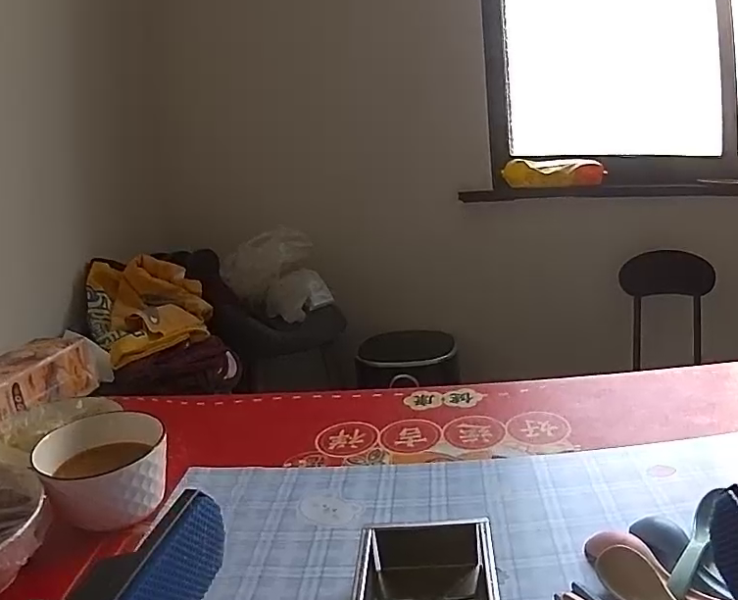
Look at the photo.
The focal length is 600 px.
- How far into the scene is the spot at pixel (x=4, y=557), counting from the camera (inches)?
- 15.2 inches
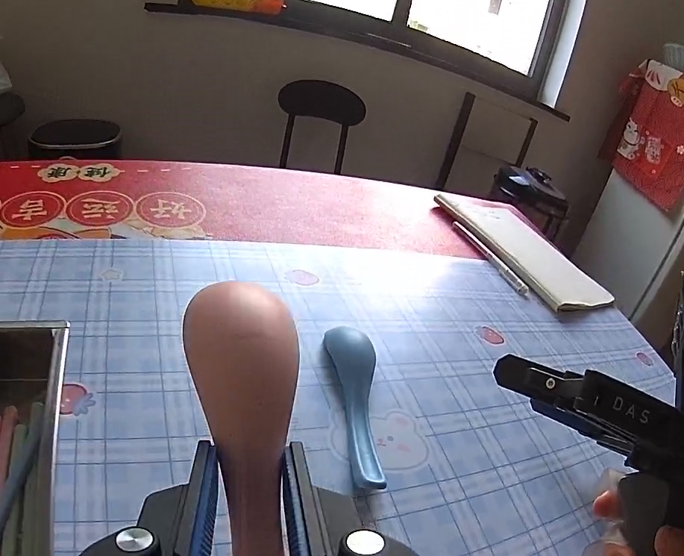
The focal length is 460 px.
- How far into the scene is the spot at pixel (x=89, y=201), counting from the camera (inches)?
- 16.2 inches
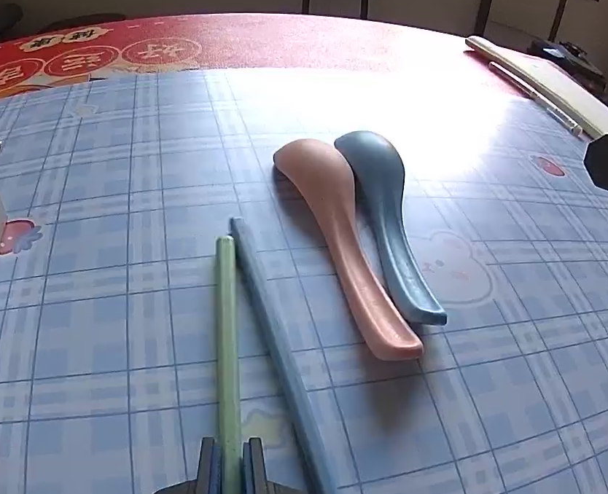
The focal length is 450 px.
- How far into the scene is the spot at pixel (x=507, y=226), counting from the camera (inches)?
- 9.1 inches
